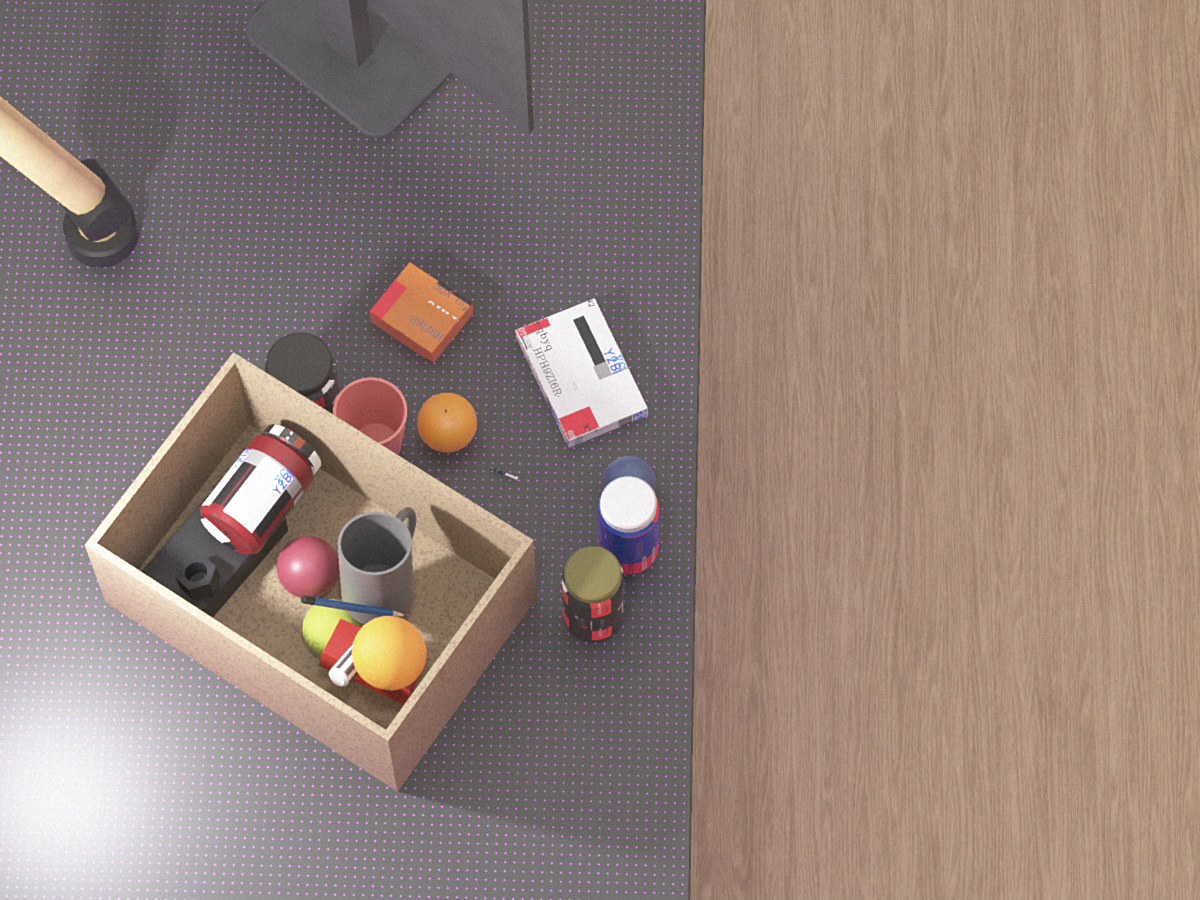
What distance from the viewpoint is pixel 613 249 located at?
4275 millimetres

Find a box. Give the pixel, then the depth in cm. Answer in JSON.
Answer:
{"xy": [581, 372], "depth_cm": 419.6}

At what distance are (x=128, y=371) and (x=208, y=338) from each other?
95 mm

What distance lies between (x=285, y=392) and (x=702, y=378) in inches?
40.87

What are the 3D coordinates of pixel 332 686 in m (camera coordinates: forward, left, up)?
(4.079, 0.283, -0.250)

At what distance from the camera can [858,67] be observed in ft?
16.820

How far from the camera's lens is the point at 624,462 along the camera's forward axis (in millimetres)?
4120

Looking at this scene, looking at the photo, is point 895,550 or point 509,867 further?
point 895,550

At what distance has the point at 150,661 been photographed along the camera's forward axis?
409.4cm

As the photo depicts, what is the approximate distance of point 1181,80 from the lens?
511.6 cm

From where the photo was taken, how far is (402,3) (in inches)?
164.49

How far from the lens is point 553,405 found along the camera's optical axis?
164.61 inches

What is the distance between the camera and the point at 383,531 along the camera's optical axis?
13.178 feet

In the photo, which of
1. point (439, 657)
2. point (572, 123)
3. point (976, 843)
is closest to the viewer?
point (439, 657)

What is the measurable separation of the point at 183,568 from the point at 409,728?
0.317 m

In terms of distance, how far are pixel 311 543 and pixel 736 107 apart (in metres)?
1.265

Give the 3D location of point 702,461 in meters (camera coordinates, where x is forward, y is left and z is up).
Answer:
(4.913, -0.130, -0.015)

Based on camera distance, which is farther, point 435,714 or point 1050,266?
point 1050,266
